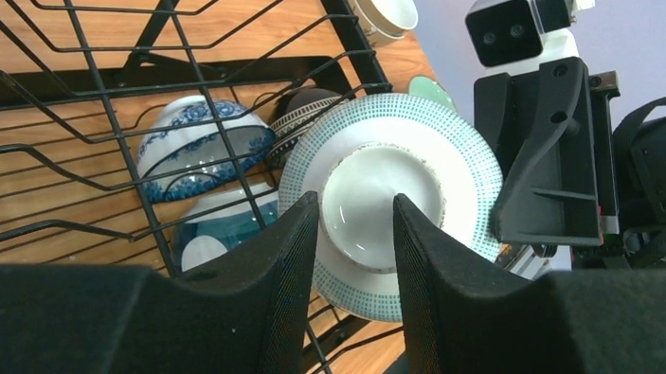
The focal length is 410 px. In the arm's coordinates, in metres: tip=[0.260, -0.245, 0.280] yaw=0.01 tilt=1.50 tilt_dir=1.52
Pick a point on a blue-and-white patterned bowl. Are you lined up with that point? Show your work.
Blue-and-white patterned bowl: pixel (176, 149)
Where the gripper would land, going straight down: (345, 206)
Offset right in the image: about -0.035 m
Offset up in the image: about 0.097 m
Image right, in the arm's axes = (cos(yaw), sin(yaw)) = (cos(0.01), sin(0.01)) = (1.000, 0.010)
Image up, in the arm's axes = (-sin(yaw), cos(yaw)) = (-0.010, 1.000)
Move = offset right * image right + offset up * image up = -0.035 * (1.000, 0.010) + 0.097 * (-0.010, 1.000) = (-0.036, 0.097) m
Goal = tip + move = (0.260, -0.245) + (-0.036, 0.097) = (0.224, -0.148) m
Length of the move = sqrt((-0.036)^2 + 0.097^2) = 0.103 m
Lined up (within 0.02 m)? 0.103 >= 0.02, so no
